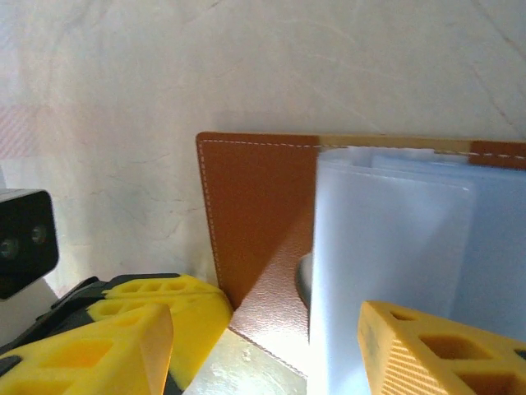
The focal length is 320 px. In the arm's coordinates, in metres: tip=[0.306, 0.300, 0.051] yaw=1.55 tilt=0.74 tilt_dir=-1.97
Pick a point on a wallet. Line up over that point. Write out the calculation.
Wallet: at (258, 177)
Going straight down, the gripper lands at: (313, 287)
Gap right in the picture ≈ -0.029 m
Gap up in the picture ≈ 0.036 m
Picture right, in the arm's axes = (cos(yaw), sin(yaw)) = (cos(1.55), sin(1.55)) = (0.021, 1.000)
Picture up, in the arm's axes = (-sin(yaw), cos(yaw)) = (-1.000, 0.021)
Move = gap right × picture right + gap up × picture up = -0.029 × (0.021, 1.000) + 0.036 × (-1.000, 0.021) = (-0.037, -0.028) m
New position = tip + move = (0.306, 0.300) + (-0.037, -0.028) = (0.269, 0.272) m
Length of the move = √((-0.037)² + (-0.028)²) = 0.046 m
Lined up to begin with (within 0.02 m)? 0.046 ≥ 0.02, so no
